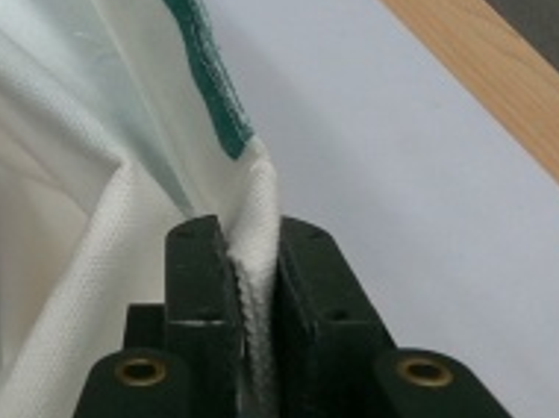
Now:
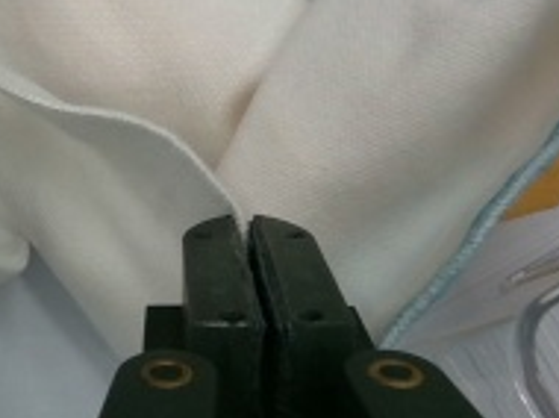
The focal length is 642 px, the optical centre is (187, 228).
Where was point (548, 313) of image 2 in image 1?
out of view
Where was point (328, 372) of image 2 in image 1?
on the gripper
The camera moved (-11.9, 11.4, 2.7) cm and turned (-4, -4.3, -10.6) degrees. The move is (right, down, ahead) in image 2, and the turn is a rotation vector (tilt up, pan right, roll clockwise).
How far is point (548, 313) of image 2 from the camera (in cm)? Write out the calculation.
Match in image 1: out of view, so can't triangulate
Estimated depth ≈ 18.4 cm
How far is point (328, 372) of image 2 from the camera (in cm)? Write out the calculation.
Match in image 1: it moves with the camera, so can't triangulate
Estimated depth ≈ 7.7 cm
